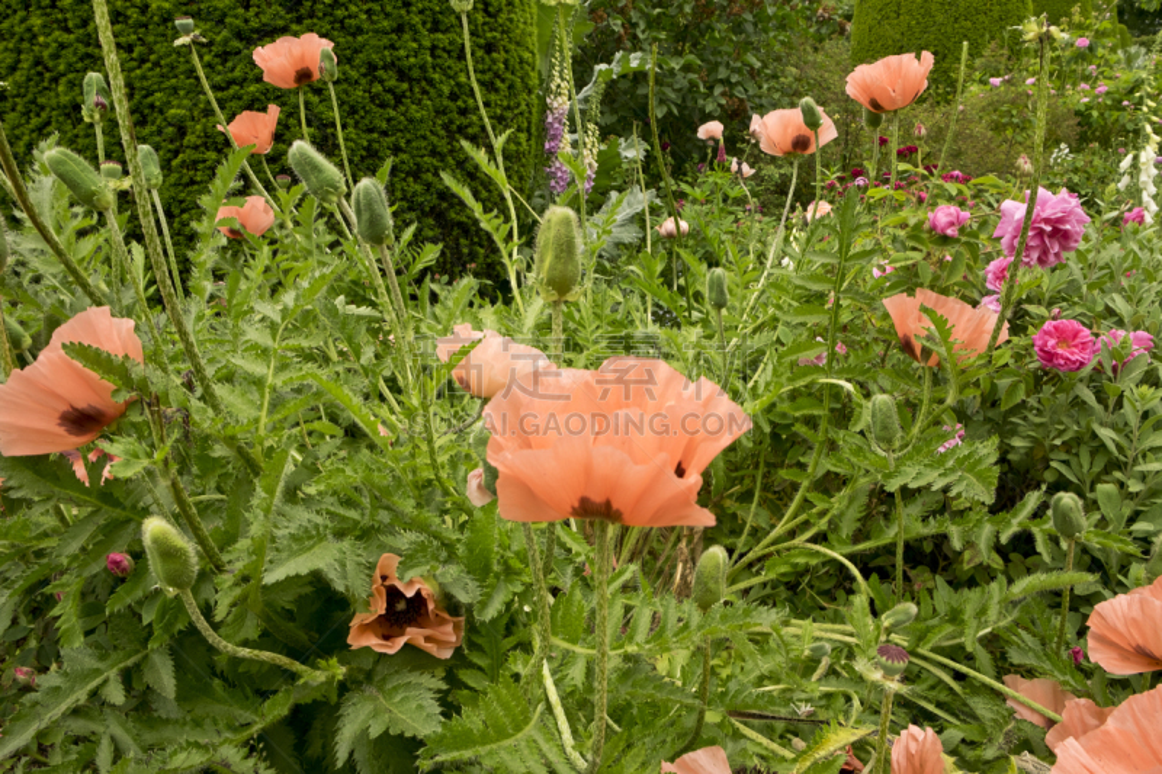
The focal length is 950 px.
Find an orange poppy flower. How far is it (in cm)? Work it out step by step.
Position in the image: (609, 445)
Endpoints: (490, 456), (748, 427)
Apparent span = sqrt((748 - 490)^2 + (456 - 427)^2) = 260 px
Actual span: about 10.9 cm
Distance from the camera = focal length * actual span / apparent span = 950 * 10.9 / 260 = 39.8 cm
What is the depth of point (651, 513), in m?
0.393
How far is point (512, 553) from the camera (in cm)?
57.2
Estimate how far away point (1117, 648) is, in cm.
55.5
